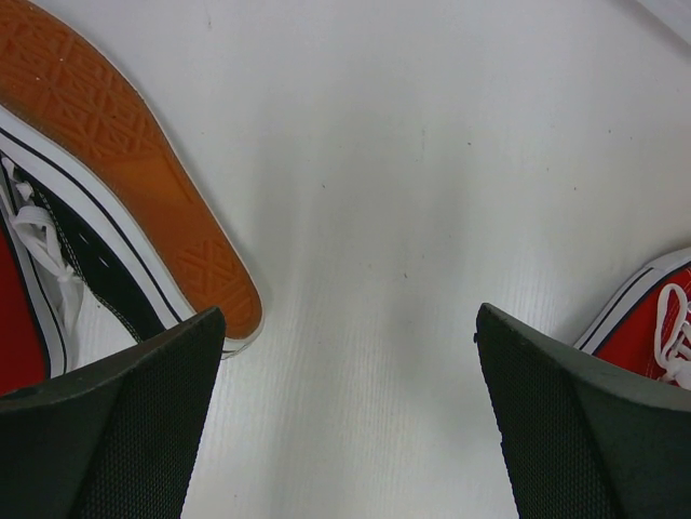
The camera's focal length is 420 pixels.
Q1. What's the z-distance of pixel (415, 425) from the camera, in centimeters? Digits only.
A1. 32.2

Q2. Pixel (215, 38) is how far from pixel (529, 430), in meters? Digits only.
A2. 0.298

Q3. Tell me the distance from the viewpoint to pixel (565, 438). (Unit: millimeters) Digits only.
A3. 86

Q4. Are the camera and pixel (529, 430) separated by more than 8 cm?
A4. yes

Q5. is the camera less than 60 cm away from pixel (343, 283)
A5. yes

